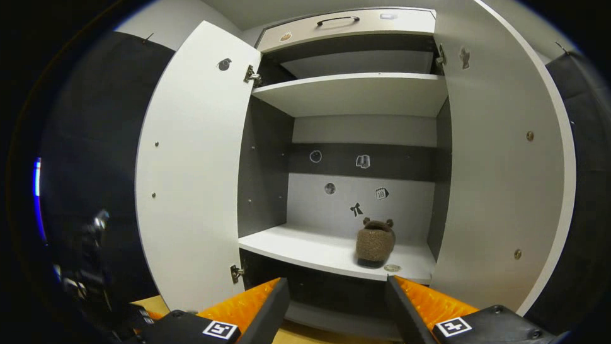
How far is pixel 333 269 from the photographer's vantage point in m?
0.36

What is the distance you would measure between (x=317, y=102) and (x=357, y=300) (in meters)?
0.67

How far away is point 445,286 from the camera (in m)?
0.19

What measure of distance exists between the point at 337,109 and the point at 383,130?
0.562ft

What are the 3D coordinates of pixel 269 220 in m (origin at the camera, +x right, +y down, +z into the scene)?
(-0.119, 0.177, 0.628)

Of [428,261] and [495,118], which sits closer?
[495,118]

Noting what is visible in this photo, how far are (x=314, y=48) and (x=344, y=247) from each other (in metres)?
0.65

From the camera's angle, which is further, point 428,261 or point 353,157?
point 353,157

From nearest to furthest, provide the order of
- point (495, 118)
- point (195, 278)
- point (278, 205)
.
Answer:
point (495, 118) → point (195, 278) → point (278, 205)

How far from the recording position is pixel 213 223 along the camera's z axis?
16.10 inches

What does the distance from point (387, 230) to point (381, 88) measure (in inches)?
15.62

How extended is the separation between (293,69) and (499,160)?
0.70m

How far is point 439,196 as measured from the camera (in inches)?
17.29

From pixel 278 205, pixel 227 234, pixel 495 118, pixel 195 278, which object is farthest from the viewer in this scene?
pixel 278 205

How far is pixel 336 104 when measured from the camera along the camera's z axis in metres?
0.57

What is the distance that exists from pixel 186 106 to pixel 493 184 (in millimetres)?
509

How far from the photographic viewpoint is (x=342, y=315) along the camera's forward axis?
0.37m

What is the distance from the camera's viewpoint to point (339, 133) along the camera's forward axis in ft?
2.22

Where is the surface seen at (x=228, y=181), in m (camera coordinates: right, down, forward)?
(-0.188, 0.023, 0.460)

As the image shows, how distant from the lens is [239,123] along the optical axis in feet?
1.59

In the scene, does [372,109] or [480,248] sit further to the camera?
[372,109]

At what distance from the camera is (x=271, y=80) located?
583mm

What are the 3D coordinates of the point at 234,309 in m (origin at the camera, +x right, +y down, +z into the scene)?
(-0.048, 0.090, 0.087)
